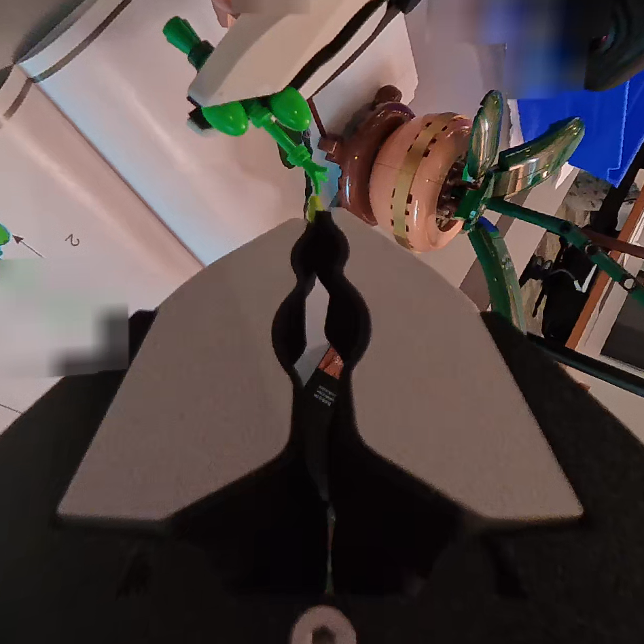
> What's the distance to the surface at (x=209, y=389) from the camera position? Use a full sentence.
The z-distance from the camera to the surface at (x=209, y=389) is 81 mm.
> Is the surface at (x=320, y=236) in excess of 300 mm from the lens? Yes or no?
No
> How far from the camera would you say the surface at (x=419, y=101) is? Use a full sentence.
Seen from the camera, the surface at (x=419, y=101) lies at a depth of 372 mm.
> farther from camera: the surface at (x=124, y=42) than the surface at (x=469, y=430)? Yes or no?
Yes
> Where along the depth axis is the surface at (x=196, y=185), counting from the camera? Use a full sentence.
The distance between the camera and the surface at (x=196, y=185) comes out to 247 mm.
